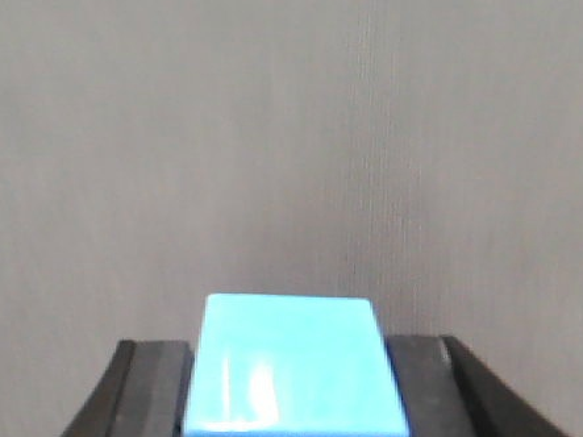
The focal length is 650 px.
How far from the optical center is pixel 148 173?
35.7 cm

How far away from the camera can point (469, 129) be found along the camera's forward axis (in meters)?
0.364

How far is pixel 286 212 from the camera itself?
34.1cm

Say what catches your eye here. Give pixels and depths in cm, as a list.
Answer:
- blue block (287, 331): 10.0 cm
- conveyor (259, 113): 37.6 cm

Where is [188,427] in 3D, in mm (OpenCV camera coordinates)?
(-13, 26, 83)

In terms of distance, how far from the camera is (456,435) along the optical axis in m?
0.089

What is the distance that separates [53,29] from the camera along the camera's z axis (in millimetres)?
414

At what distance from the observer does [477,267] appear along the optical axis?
0.321 meters

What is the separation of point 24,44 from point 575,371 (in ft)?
1.190

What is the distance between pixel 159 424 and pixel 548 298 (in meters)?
0.263

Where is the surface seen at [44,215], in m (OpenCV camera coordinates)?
(-0.131, -0.002, 0.345)

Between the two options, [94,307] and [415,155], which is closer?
[94,307]

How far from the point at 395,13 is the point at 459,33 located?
4.2 cm

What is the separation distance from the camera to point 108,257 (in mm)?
331

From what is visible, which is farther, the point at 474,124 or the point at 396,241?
the point at 474,124

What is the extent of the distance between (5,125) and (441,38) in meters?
0.264

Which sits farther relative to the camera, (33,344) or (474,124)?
(474,124)

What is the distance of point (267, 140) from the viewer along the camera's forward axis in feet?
1.200
